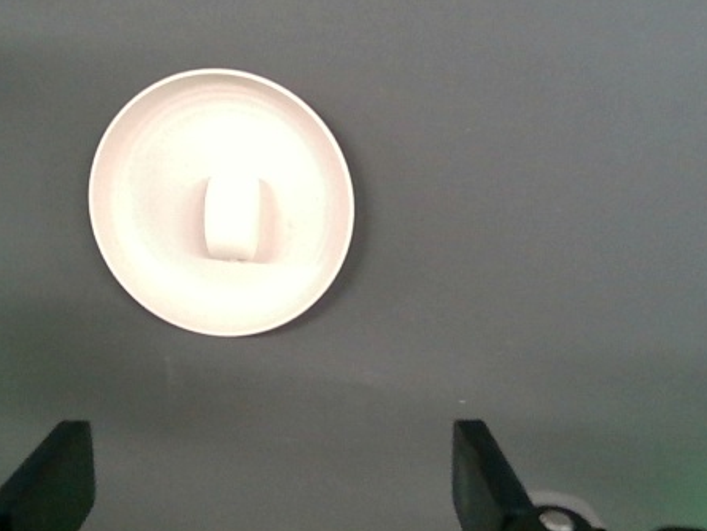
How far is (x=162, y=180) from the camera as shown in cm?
45.2

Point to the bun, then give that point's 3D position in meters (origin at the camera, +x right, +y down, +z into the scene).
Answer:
[232, 218], at (-0.083, -0.032, 0.416)

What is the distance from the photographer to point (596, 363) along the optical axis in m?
0.49

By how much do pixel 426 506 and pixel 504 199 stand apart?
0.26 metres

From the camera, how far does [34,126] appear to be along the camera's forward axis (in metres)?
0.45

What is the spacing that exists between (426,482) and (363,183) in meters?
0.25

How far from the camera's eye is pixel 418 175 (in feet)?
1.48

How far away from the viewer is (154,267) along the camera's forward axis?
0.47 metres

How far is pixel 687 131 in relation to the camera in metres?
0.43

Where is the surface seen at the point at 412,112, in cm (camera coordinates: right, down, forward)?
(4.2, -11.0, 43.8)

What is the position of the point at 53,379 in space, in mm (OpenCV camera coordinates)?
(-254, 96, 506)

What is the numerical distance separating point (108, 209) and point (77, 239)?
45 mm

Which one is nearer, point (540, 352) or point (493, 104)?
point (493, 104)

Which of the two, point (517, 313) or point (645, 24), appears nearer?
point (645, 24)

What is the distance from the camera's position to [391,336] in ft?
1.59

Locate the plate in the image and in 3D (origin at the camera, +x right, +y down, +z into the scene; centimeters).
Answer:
(148, 272), at (-15.9, 0.5, 46.7)

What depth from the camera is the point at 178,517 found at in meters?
0.54

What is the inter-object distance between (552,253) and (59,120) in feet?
1.25

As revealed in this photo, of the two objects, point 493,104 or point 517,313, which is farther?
point 517,313
